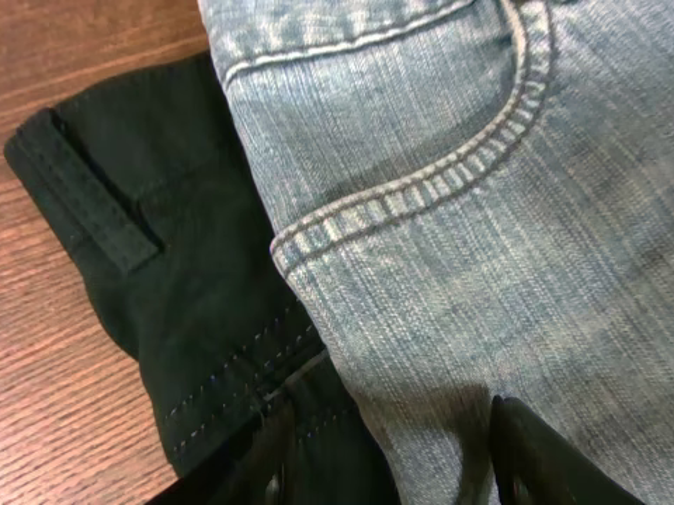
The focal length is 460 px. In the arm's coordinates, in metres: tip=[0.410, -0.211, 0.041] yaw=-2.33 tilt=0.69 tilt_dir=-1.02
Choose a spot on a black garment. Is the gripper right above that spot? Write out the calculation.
Black garment: at (125, 159)
Going straight down, the gripper lands at: (382, 405)
Offset right in the image ≈ -0.071 m
Offset up in the image ≈ 0.063 m
Image right, in the arm's axes = (cos(yaw), sin(yaw)) = (cos(-2.33), sin(-2.33)) = (-0.688, -0.725)
Image up, in the arm's axes = (-sin(yaw), cos(yaw)) = (0.725, -0.688)
Move = offset right × image right + offset up × image up = -0.071 × (-0.688, -0.725) + 0.063 × (0.725, -0.688) = (0.095, 0.008) m
New position = tip + move = (0.410, -0.211) + (0.095, 0.008) = (0.505, -0.203) m
Distance to move = √(0.095² + 0.008²) = 0.095 m
Lined up (within 0.02 m)? 0.095 ≥ 0.02, so no
